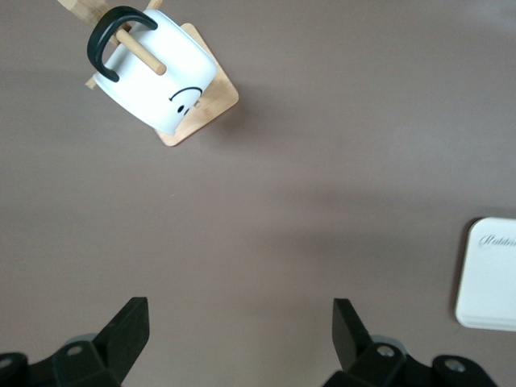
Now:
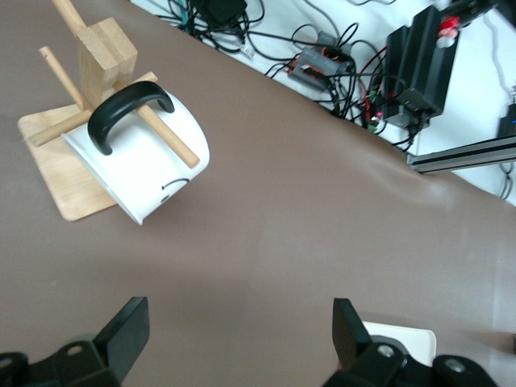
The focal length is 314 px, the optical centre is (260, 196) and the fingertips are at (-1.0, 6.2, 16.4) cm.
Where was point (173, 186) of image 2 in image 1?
[184, 96]
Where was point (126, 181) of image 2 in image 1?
[137, 100]
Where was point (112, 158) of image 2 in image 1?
[121, 83]
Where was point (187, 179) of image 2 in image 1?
[195, 87]
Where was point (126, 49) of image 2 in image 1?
out of view
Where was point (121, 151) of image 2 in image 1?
[126, 76]
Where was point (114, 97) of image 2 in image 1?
[97, 27]
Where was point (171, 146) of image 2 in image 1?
[142, 59]
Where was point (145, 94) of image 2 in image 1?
[115, 19]
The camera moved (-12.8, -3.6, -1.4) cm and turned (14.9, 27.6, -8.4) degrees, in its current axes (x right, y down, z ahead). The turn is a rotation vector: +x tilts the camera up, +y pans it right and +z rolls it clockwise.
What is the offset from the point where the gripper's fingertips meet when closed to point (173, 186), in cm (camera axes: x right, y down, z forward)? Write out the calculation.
In image 1: (184, 96)
Lens distortion: small
With the camera's turn undone = (184, 96) rotated by (-14.9, -27.6, 8.4) degrees = (12, 143)
Shift in x = 12 - 173 = -161 px
Pixels from centre = 12 - 260 = -248 px
Depth = (focal length * move right - pixels from centre * move ahead) / shift = (314 * (-12.8) - (-248) * (-1.4)) / (-161) = (-4019.2 - 347.2) / (-161) = -4366.4 / (-161) = 27.1 cm
Right of the camera = (x - centre x) * depth / focal length = (173 - 260) * 27.1 / 314 = -7.5 cm
Down from the camera = (y - centre y) * depth / focal length = (186 - 196) * 27.1 / 314 = -0.9 cm
Offset = (right, down, depth) - fingertips = (-7.5, -0.9, 27.1) - (-1.0, 6.2, 16.4) = (-6.5, -7.1, 10.7) cm
If I closed now, would that point be between the fingertips? no
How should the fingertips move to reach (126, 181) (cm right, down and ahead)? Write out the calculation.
In image 1: (137, 100)
Lens distortion: small
With the camera's turn undone = (137, 100) rotated by (-14.9, -27.6, 8.4) degrees = (-65, 131)
Shift in x = -65 - 126 = -191 px
Pixels from centre = -65 - 260 = -325 px
Depth = (focal length * move right - pixels from centre * move ahead) / shift = (314 * (-12.8) - (-325) * (-1.4)) / (-191) = (-4019.2 - 455) / (-191) = -4474.2 / (-191) = 23.4 cm
Right of the camera = (x - centre x) * depth / focal length = (126 - 260) * 23.4 / 314 = -10.0 cm
Down from the camera = (y - centre y) * depth / focal length = (181 - 196) * 23.4 / 314 = -1.1 cm
Offset = (right, down, depth) - fingertips = (-10.0, -1.1, 23.4) - (-1.0, 6.2, 16.4) = (-9.0, -7.3, 7.0) cm
If I closed now, would that point be between the fingertips? no
